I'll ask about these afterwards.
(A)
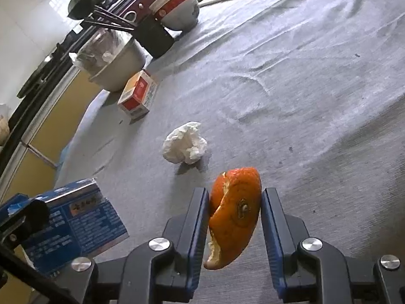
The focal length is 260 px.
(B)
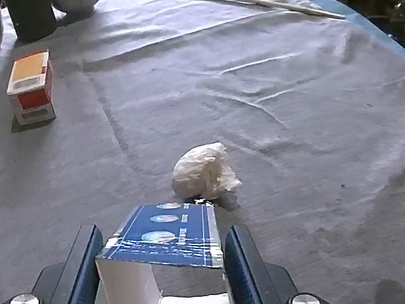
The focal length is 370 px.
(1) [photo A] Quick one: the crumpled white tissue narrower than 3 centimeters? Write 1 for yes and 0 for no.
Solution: 0
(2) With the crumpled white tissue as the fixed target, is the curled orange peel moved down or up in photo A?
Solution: up
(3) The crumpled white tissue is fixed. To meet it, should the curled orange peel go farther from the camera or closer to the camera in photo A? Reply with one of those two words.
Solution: farther
